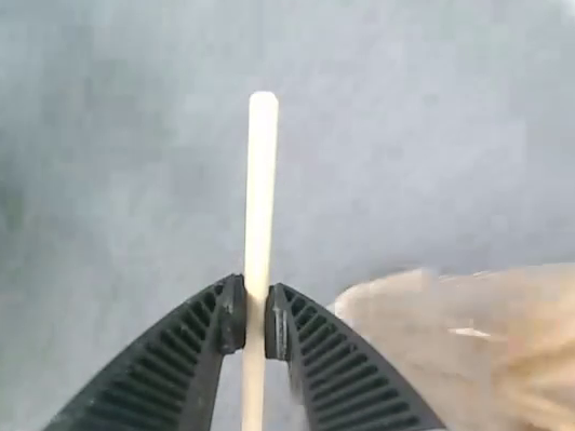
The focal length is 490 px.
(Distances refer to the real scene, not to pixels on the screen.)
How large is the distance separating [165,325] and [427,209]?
0.796ft

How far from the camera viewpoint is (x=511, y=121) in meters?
0.34

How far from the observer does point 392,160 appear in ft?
1.04

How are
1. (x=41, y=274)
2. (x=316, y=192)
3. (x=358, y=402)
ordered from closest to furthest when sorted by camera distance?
1. (x=358, y=402)
2. (x=41, y=274)
3. (x=316, y=192)

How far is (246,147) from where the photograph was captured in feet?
0.98

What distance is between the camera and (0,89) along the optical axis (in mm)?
268

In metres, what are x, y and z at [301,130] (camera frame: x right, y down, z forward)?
(0.009, -0.054, 0.307)

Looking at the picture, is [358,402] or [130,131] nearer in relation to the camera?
[358,402]

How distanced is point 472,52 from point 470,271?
15.4cm

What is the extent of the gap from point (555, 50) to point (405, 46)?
0.12 metres

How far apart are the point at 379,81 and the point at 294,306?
23.8cm

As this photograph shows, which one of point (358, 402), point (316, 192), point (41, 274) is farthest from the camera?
point (316, 192)

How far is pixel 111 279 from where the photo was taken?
0.27 meters

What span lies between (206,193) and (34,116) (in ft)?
0.33

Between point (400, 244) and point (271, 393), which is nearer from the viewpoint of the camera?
point (271, 393)

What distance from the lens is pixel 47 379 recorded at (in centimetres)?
25.2

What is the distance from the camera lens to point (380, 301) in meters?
0.30

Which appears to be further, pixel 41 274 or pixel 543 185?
pixel 543 185

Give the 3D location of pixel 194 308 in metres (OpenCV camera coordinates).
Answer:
(-0.022, 0.022, 0.117)

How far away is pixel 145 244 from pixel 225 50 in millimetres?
129

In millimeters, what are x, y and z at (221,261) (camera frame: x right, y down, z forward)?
(-38, 27, 282)

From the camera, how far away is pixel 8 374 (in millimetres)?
248

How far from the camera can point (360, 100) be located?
1.049ft
